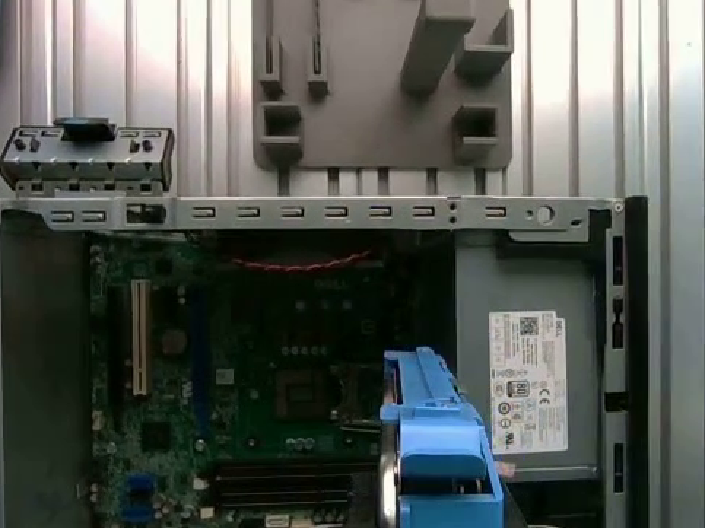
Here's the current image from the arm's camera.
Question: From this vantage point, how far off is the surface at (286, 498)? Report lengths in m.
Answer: Around 0.441 m.

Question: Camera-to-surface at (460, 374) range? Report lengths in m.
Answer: I'd say 0.307 m.

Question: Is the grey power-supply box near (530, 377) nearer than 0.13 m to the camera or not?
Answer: No

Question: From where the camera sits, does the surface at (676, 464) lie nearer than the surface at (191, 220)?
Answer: No

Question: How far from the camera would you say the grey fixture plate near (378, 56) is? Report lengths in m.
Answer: The camera is 0.464 m from the grey fixture plate near (378, 56).

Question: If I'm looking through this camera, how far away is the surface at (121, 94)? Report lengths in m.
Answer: 0.471 m, roughly.

